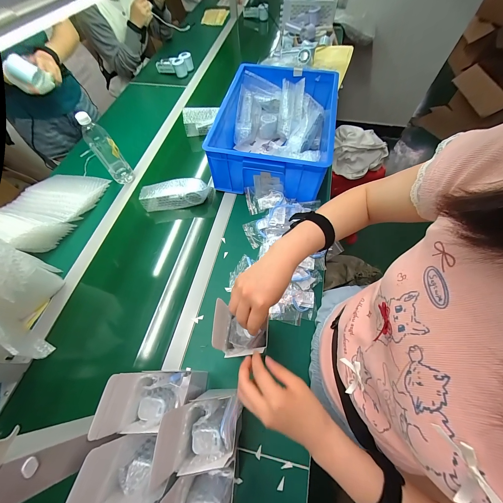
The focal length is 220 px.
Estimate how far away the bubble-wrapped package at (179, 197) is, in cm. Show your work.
Edge pixels: (138, 198), (210, 189)
True size ≈ 22.9 cm
Size in the image = √((210 − 138)² + (198 − 189)²) = 73 px
Depth = focal length × true size ÷ size in the image = 220 × 22.9 ÷ 73 = 69.0 cm
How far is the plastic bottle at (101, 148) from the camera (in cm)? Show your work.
Edge pixels: (77, 112), (130, 182)
True size ≈ 27.0 cm
Size in the image = √((130 − 77)² + (182 − 112)²) = 88 px
Depth = focal length × true size ÷ size in the image = 220 × 27.0 ÷ 88 = 67.5 cm
